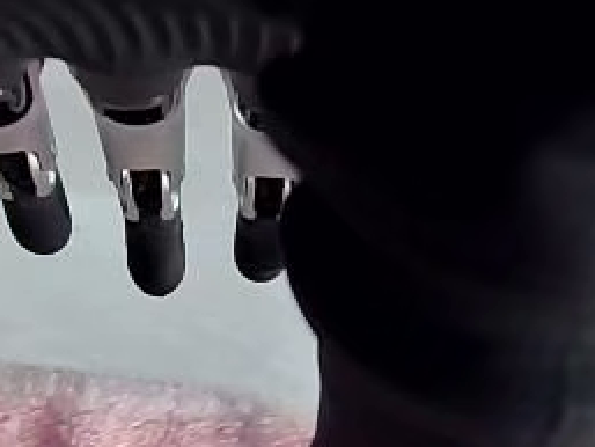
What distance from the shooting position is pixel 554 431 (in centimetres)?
7.2

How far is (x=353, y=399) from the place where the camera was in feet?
0.26

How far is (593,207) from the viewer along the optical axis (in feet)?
0.20

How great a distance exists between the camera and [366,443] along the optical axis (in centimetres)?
8.3
